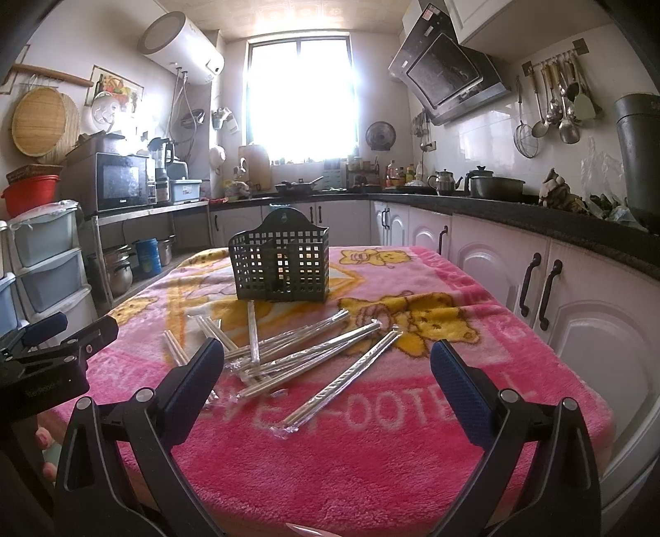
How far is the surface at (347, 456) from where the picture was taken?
Approx. 15.8 cm
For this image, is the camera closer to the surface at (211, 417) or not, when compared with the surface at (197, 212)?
Yep
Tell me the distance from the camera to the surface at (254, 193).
Approx. 225.2 cm
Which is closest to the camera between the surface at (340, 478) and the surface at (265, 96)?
The surface at (340, 478)
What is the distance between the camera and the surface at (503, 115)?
Approx. 85.8 cm
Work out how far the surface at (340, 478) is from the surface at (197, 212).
Approx. 204.6 cm
